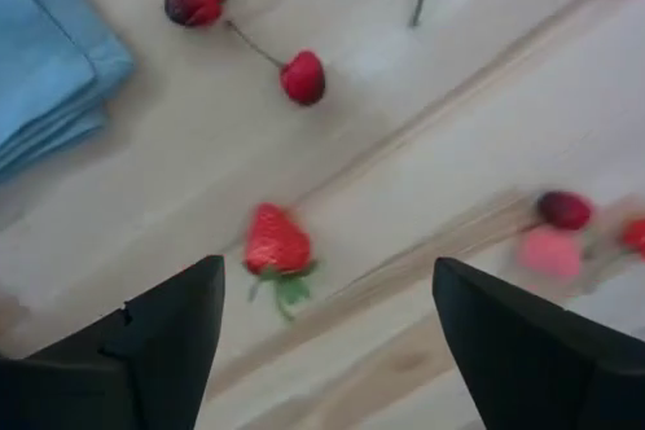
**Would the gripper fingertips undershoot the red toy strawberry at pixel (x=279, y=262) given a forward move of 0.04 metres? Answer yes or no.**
yes

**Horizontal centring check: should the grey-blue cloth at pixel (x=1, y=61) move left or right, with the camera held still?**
right

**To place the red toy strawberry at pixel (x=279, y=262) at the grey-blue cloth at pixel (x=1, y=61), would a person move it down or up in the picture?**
up

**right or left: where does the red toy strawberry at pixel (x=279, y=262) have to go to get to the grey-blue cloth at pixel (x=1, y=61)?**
left

